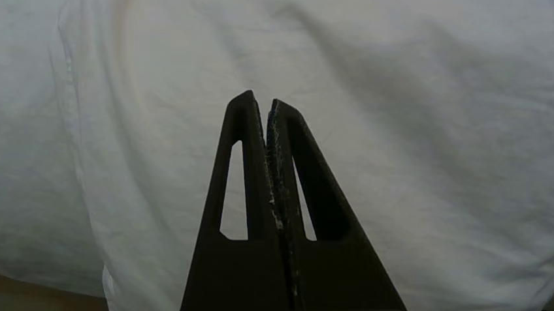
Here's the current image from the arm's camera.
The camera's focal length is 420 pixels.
- For my depth test, please say which of the spot at (315, 89) and the spot at (9, 253) is the farther object.
- the spot at (9, 253)
- Give me the depth of the spot at (390, 227). Report lengths in centimetres.
- 26.1 centimetres
- How much distance separates the camera from the spot at (406, 52), in centimetres?
- 24.9 centimetres
- Depth to the spot at (128, 219), please. Report lengths in centimetres.
- 24.9 centimetres
- how far away is the spot at (387, 14) from the camera in this shot
Report lengths in centimetres.
- 25.3 centimetres
